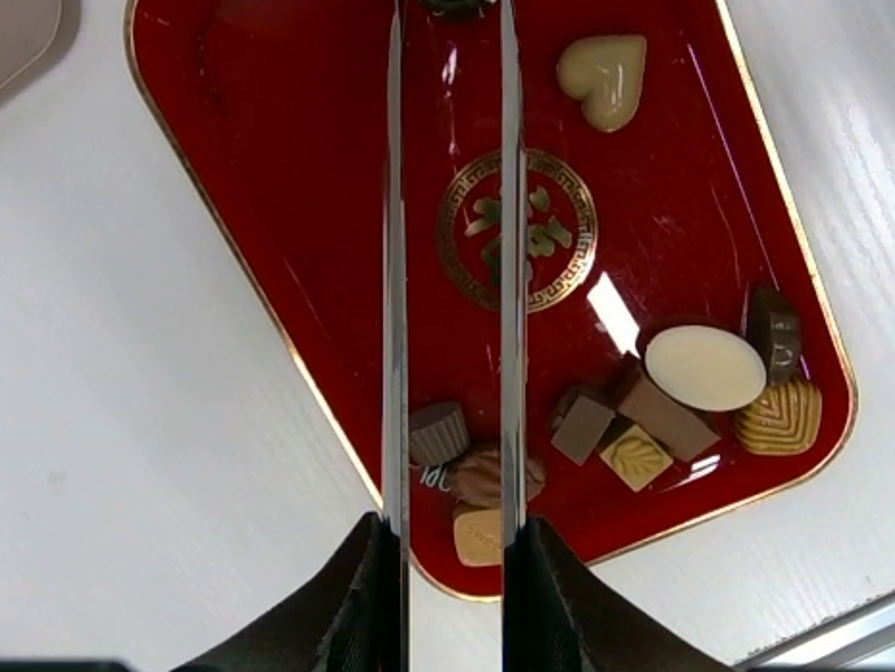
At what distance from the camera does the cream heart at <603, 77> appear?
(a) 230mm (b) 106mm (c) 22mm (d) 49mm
a
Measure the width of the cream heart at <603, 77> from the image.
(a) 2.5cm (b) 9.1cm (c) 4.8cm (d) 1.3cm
a
